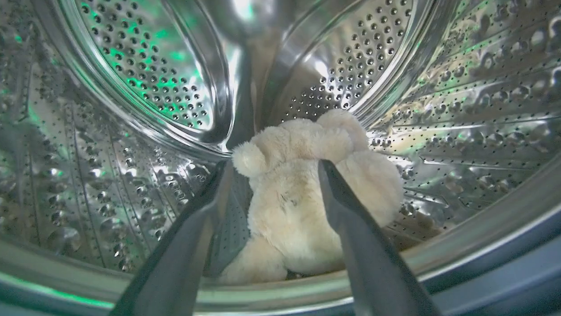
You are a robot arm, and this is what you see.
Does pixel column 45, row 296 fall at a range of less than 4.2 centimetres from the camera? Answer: No
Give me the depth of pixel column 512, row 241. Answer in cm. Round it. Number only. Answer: 10
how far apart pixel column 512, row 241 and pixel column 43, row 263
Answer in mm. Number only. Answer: 245
